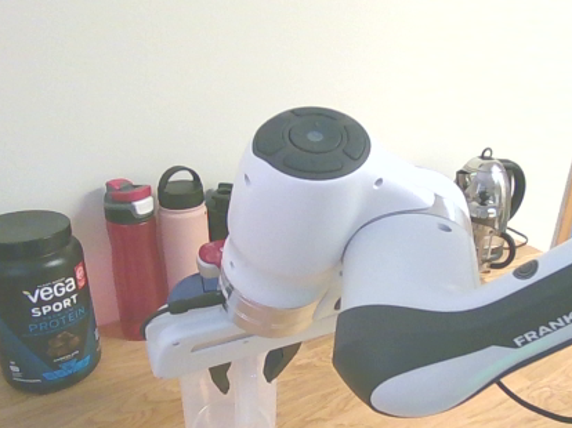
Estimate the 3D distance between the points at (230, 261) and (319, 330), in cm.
15.0
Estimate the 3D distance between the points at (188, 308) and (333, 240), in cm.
14.2
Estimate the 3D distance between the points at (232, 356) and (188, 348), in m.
0.05
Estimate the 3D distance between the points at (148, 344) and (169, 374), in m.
0.04
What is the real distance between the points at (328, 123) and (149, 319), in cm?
20.4
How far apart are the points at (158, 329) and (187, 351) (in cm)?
3.3
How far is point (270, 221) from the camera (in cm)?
32.9
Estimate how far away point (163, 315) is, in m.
0.41
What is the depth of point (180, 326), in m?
0.42
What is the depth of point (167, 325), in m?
0.42
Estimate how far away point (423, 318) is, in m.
0.30
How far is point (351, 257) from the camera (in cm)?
36.4
